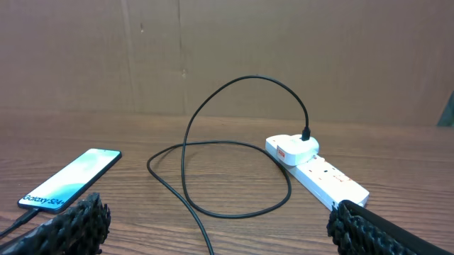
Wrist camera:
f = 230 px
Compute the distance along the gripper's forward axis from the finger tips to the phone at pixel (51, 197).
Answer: about 19.5 cm
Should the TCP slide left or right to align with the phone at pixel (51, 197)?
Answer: left
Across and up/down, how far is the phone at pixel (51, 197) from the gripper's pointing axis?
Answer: 26.4 cm to the left, then 17.1 cm down
